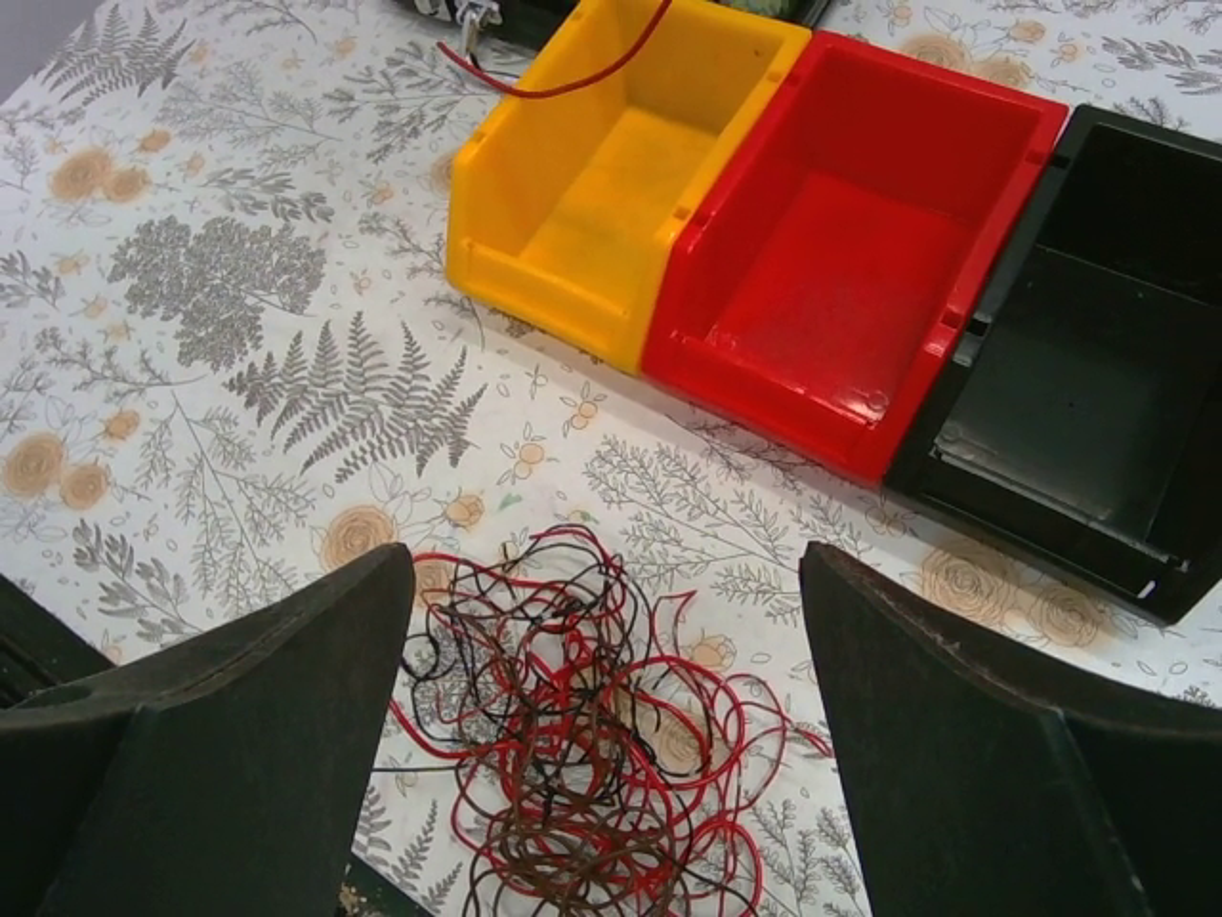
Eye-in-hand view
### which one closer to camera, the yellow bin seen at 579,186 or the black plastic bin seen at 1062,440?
black plastic bin

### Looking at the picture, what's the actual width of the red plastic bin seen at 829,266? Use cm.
11.9

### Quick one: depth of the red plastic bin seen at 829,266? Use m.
0.396

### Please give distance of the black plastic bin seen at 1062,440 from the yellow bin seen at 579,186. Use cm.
29.0

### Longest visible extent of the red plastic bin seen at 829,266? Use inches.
7.2

